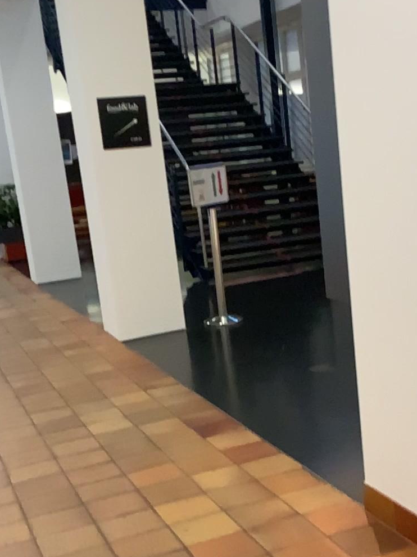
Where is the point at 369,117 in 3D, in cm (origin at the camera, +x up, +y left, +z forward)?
(56, -56, 310)

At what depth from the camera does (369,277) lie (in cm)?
326

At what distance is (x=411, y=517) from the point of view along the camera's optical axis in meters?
3.27

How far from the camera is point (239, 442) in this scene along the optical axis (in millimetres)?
4656

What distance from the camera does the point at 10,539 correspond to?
377cm

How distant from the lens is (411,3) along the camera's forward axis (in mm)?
2751

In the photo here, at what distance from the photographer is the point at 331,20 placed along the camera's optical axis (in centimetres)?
323

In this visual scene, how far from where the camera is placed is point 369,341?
3.31 metres

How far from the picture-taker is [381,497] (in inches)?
134

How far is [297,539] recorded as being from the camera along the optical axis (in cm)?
339
